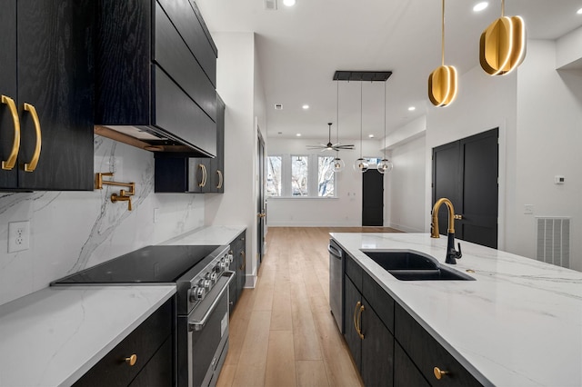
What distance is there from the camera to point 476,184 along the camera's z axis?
4273 millimetres

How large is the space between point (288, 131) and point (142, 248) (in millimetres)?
7148

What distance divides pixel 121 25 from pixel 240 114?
2.43 meters

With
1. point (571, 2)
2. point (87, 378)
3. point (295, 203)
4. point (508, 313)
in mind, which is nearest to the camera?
point (87, 378)

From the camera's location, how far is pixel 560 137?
3514 mm

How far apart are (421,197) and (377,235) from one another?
5.92m

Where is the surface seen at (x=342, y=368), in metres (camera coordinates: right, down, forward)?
(0.38, 1.31, 1.99)

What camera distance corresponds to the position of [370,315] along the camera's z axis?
1.54 metres

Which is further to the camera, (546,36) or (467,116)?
(467,116)

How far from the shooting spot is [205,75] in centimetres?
187

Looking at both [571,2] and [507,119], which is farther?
[507,119]

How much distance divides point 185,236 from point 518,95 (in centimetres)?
449

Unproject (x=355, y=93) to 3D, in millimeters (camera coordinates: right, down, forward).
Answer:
(1325, -2077, 5520)

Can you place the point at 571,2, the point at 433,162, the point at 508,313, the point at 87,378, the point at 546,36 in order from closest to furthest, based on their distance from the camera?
the point at 87,378 → the point at 508,313 → the point at 571,2 → the point at 546,36 → the point at 433,162

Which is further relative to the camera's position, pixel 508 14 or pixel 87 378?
pixel 508 14

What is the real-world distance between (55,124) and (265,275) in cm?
358

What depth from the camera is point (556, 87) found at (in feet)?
11.5

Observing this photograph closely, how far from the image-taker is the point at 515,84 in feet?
11.7

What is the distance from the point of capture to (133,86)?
1088mm

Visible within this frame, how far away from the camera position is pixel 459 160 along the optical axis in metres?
4.62

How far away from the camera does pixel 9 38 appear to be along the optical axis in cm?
71

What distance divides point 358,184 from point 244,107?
7037 mm

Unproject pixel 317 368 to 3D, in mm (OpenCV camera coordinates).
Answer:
(200, 1305, 1990)
